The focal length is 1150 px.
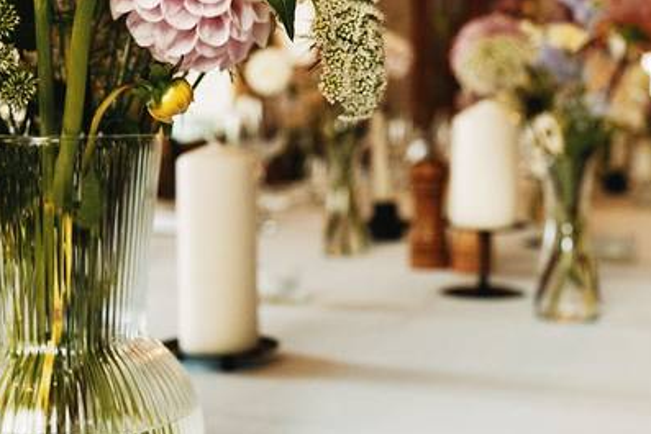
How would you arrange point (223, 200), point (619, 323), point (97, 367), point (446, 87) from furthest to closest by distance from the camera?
1. point (446, 87)
2. point (619, 323)
3. point (223, 200)
4. point (97, 367)

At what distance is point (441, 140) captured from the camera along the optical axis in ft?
9.13

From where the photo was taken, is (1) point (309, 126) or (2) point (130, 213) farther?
(1) point (309, 126)

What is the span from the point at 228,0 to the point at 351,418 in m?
0.50

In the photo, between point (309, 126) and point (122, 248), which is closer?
point (122, 248)

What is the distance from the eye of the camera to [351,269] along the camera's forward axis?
1.89m

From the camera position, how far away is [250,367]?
46.8 inches

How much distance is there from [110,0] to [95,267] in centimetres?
16

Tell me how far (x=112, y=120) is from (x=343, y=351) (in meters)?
0.64

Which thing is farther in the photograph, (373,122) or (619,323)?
(373,122)

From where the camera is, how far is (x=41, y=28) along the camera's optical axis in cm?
65

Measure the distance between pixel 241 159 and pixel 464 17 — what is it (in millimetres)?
8818

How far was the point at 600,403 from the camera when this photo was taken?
3.49ft

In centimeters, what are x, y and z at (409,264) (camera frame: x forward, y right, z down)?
(193, 14, 8)

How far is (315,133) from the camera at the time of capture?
7.81 feet

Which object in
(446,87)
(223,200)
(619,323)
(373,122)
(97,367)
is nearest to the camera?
(97,367)

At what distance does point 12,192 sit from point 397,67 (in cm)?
145

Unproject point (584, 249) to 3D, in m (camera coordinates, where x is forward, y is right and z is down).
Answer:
(1.48, 0.33, 0.04)

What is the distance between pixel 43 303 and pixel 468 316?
0.89m

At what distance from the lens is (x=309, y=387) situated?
111cm

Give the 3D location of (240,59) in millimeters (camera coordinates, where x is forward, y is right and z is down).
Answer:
(646, -48, -89)

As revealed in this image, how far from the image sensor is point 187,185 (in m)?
1.16

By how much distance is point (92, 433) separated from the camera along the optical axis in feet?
2.18
